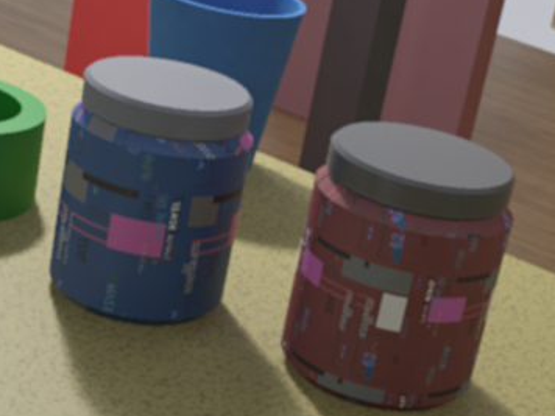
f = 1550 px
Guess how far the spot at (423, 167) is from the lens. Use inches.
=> around 25.5 inches
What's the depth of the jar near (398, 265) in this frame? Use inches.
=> around 25.1 inches
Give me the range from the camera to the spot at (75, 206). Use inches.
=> around 27.2 inches
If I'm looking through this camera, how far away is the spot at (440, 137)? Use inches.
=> around 27.3 inches
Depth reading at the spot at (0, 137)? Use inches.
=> around 30.0 inches
